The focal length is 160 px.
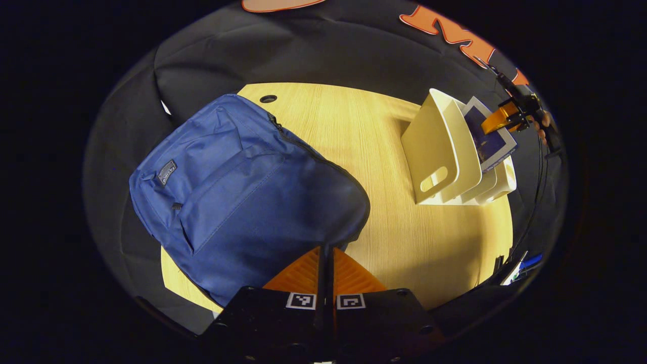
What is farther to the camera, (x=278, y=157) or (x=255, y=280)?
(x=278, y=157)

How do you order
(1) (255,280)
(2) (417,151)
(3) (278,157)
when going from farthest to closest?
(2) (417,151)
(3) (278,157)
(1) (255,280)

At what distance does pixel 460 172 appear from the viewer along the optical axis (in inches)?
10.03

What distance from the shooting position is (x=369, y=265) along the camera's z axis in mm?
244

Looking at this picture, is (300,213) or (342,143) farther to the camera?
(342,143)

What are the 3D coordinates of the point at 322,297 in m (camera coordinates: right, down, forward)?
(0.000, 0.073, 0.073)

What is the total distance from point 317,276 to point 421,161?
0.329 metres

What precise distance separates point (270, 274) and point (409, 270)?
0.253 meters

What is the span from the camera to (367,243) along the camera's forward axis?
26.3 cm

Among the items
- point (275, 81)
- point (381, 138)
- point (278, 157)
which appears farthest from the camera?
point (275, 81)

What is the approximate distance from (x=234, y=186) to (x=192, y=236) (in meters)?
0.118

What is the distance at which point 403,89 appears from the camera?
0.465m

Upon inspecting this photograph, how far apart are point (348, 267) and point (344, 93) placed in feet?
1.913

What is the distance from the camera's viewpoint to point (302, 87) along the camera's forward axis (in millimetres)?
485

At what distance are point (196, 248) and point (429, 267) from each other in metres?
0.435

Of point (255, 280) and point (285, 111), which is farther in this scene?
point (285, 111)

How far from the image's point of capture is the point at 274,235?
0.212 meters

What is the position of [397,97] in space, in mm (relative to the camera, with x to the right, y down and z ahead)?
(308, -415, 520)

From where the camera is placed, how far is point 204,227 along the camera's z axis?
189 mm

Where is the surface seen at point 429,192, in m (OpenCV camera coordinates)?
(0.209, 0.014, 0.267)

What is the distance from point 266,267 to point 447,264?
0.379 m

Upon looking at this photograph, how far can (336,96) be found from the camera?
47.0cm

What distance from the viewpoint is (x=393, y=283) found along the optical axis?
0.748ft
